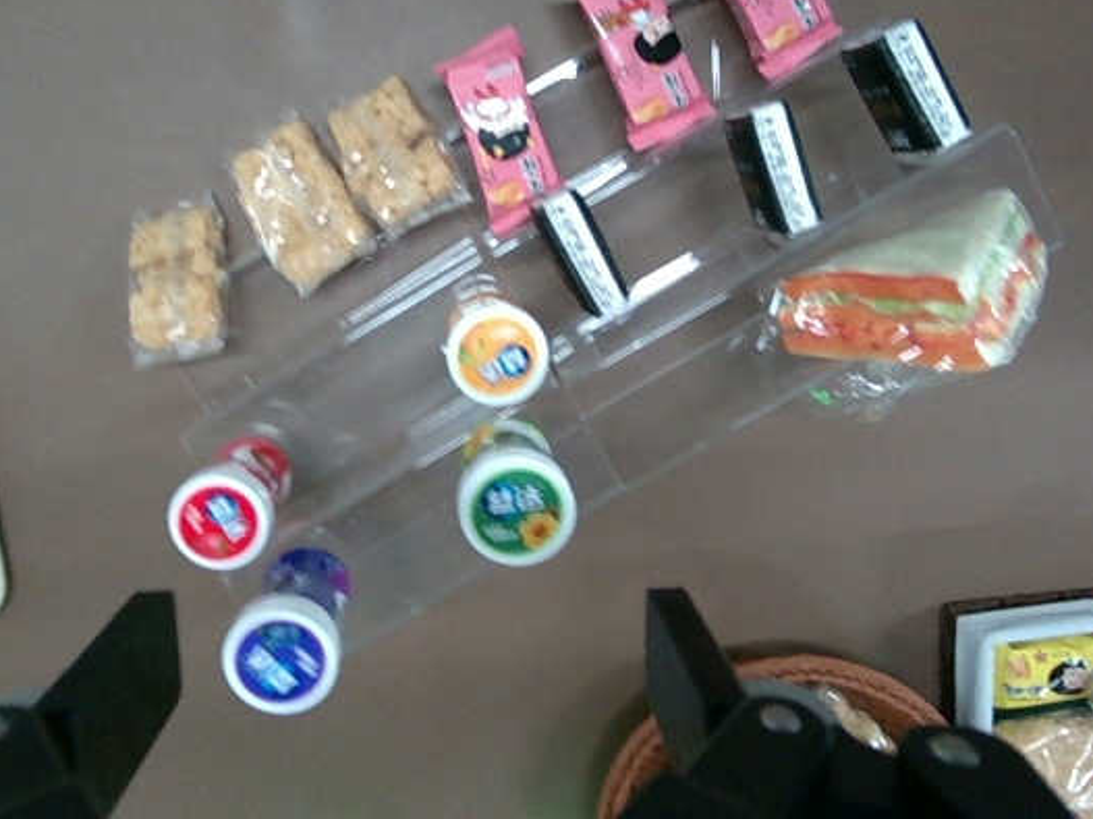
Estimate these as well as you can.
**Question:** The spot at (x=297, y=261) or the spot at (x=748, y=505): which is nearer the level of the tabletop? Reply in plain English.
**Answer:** It's the spot at (x=748, y=505).

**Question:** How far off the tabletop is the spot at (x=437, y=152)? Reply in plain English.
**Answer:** Its height is 5 centimetres.

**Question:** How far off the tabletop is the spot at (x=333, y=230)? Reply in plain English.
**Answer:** Its height is 5 centimetres.

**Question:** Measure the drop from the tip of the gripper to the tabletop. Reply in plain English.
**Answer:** The tips are 45 centimetres up.

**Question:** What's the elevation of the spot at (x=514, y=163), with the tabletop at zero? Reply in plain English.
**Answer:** It's 7 centimetres up.

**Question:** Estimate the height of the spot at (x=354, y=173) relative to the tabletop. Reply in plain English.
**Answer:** It's 4 centimetres up.

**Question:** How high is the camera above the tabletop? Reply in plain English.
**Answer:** The camera is at 60 centimetres.

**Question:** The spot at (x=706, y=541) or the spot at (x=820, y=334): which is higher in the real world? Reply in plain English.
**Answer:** The spot at (x=820, y=334) is higher.

